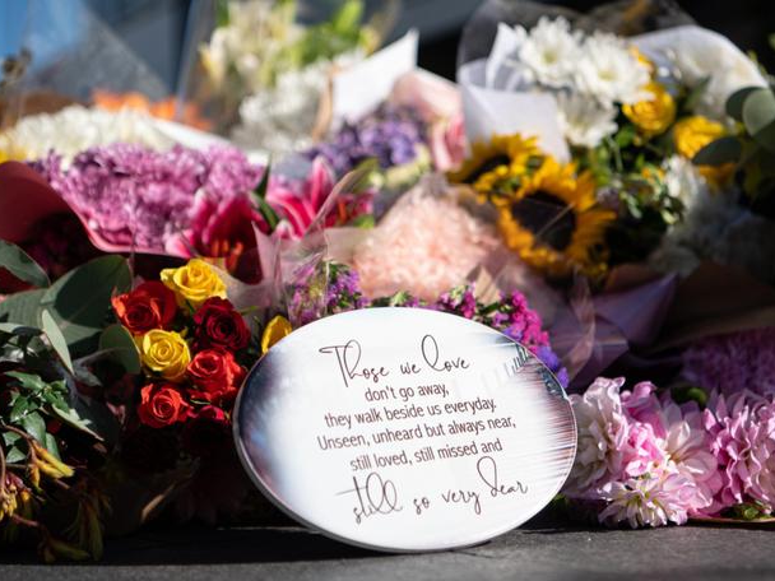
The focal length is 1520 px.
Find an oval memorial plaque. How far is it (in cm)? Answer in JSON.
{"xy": [404, 428], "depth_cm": 95.6}
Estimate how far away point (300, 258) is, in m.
1.046
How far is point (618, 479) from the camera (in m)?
0.998
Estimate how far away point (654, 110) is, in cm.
136.3
